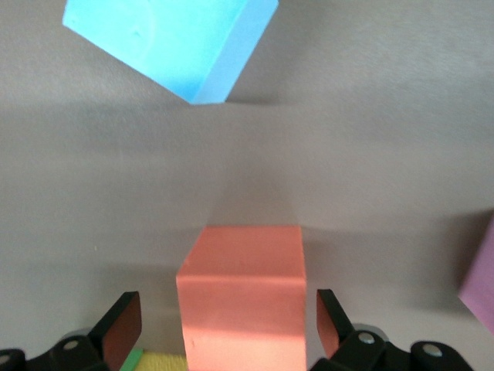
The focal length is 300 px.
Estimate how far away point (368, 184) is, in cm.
17.7
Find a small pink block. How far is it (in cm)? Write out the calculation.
Location: (242, 281)
Edge pixels: (179, 298), (305, 298)
Span in pixels = 305 - 179 = 126 px
True span ≈ 5.9 cm
Distance = focal length * true span / span in pixels = 300 * 5.9 / 126 = 14.0 cm
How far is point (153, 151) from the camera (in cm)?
18.8
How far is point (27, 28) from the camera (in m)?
0.177
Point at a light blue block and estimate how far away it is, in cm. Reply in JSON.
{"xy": [193, 45], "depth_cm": 11.1}
